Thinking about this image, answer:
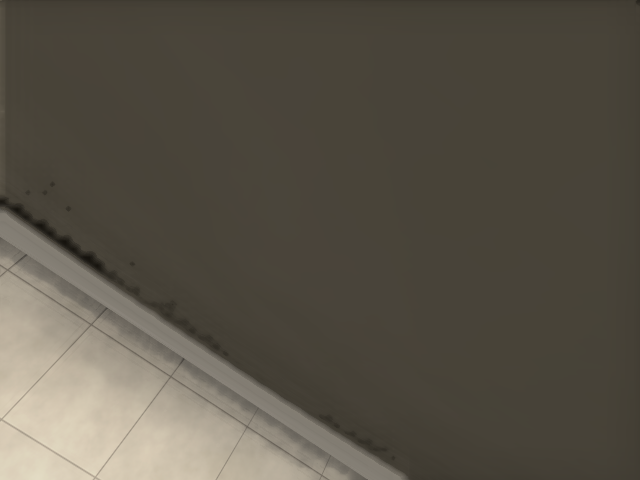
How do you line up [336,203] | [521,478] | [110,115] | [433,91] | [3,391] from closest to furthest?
[433,91]
[336,203]
[110,115]
[521,478]
[3,391]

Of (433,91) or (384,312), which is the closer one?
(433,91)

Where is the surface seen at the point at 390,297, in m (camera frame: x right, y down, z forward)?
(0.030, 0.024, 0.137)

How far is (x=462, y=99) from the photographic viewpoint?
0.06 meters

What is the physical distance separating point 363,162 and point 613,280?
0.06 meters

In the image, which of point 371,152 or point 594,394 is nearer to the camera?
point 371,152

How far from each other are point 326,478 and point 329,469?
0.03 metres

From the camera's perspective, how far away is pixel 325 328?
219mm

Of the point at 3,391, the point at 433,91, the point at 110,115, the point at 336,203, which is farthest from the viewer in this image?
the point at 3,391

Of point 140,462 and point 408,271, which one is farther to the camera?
point 140,462

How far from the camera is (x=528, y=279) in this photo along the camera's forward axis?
8.8cm

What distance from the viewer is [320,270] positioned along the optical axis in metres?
0.15

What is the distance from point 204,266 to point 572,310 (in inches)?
9.09

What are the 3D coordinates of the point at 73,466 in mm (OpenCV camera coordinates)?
(-730, 671, 969)

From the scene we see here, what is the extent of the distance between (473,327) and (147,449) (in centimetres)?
126.7

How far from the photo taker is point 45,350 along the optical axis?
1042 mm

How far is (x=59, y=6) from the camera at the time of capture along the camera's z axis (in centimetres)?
10.0

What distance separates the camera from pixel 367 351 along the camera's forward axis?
211 millimetres

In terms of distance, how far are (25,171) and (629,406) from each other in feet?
1.55

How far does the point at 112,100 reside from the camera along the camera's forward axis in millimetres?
128

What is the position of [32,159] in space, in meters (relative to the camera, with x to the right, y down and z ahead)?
(-0.240, -0.067, 0.273)

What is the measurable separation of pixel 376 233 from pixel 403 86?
51mm

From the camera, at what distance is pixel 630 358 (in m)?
0.09
